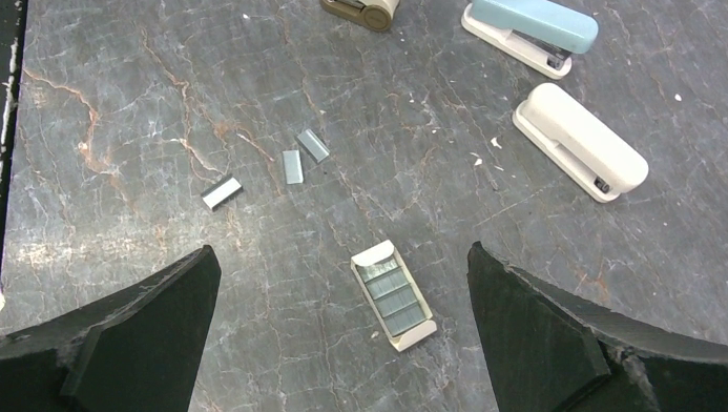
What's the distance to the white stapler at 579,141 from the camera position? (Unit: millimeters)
345 millimeters

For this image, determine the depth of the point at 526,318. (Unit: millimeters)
103 millimeters

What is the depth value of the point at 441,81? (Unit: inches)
15.1 inches

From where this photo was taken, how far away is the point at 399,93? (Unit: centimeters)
37.0 centimeters

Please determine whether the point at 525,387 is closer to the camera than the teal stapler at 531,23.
Yes

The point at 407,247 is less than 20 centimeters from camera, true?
No

